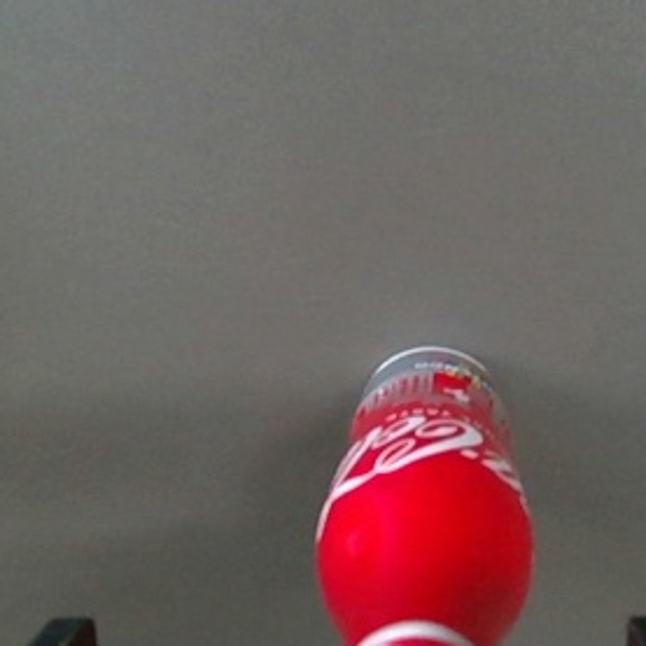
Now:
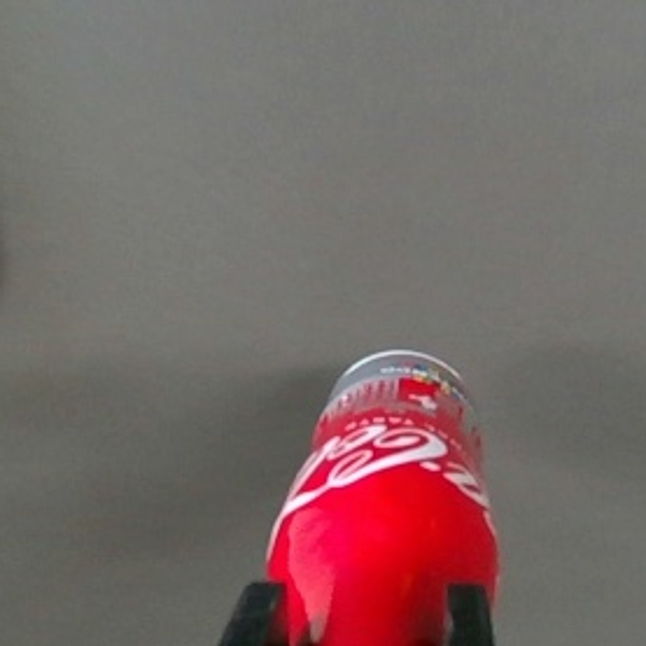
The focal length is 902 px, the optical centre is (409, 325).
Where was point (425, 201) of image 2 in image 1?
[454, 171]
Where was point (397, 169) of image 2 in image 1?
[416, 129]
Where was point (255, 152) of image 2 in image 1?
[229, 116]
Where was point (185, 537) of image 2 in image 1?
[160, 621]
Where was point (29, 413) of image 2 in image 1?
out of view
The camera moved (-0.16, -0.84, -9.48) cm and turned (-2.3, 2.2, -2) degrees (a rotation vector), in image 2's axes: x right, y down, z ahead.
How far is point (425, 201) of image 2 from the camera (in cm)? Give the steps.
In image 1: (454, 171)
Lens distortion: small
Corrected for the turn = (454, 171) rotated by (2.3, -2.2, 2) degrees = (426, 135)
Shift in y = 135 - 201 = -66 px
Pixels from centre = 135 - 325 = -190 px
Depth = (focal length · move down - pixels from centre · move ahead) / shift = (902 · (-0.84) - (-190) · (-9.48)) / (-66) = (-757.68 - 1801.2) / (-66) = -2558.88 / (-66) = 38.8 cm
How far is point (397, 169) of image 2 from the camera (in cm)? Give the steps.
In image 1: (416, 129)
Lens distortion: small
Corrected for the turn = (416, 129) rotated by (2.3, -2.2, 2) degrees = (389, 90)
Shift in y = 90 - 169 = -79 px
Pixels from centre = 90 - 325 = -235 px
Depth = (focal length · move down - pixels from centre · move ahead) / shift = (902 · (-0.84) - (-235) · (-9.48)) / (-79) = (-757.68 - 2227.8) / (-79) = -2985.48 / (-79) = 37.8 cm
